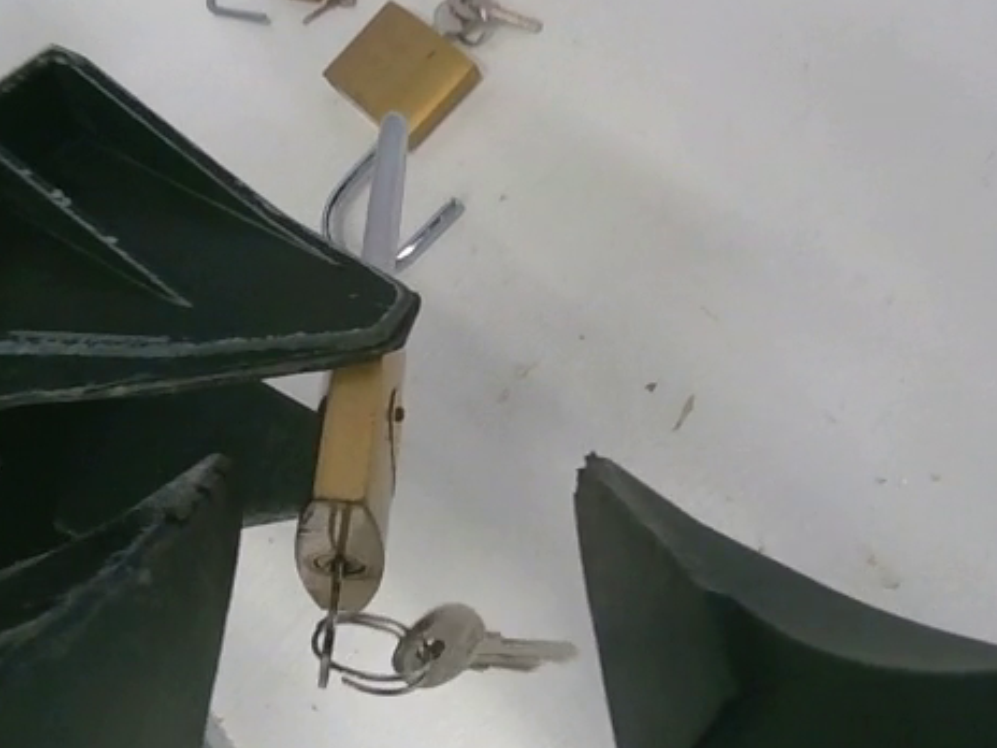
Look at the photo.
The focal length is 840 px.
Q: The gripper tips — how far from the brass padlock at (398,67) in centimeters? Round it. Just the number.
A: 30
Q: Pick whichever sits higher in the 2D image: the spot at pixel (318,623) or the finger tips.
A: the finger tips
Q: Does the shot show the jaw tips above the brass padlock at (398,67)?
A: no
